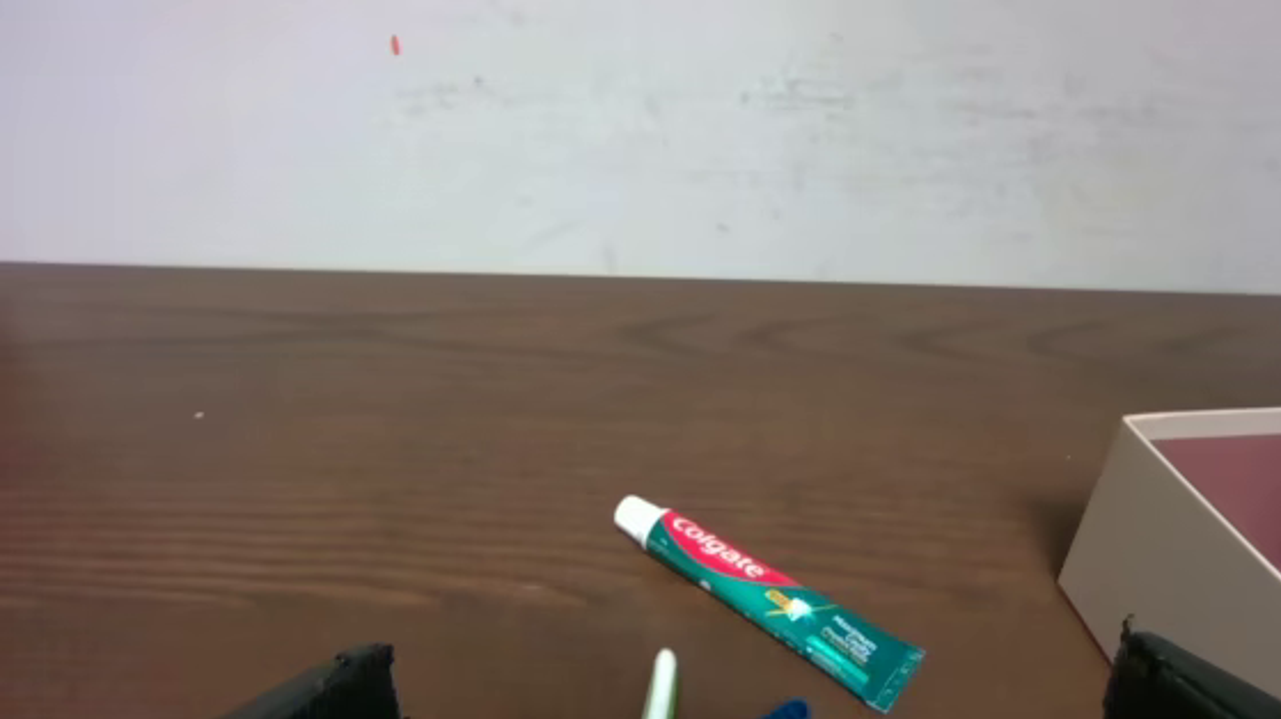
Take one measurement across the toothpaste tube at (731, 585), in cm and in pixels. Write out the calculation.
Actual size ≈ 14.2 cm
Edges: (615, 520), (905, 682)
Apparent size = √((905 − 615)² + (682 − 520)²) = 332 px
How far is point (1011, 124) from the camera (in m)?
0.552
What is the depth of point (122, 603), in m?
0.302
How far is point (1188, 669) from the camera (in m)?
0.078
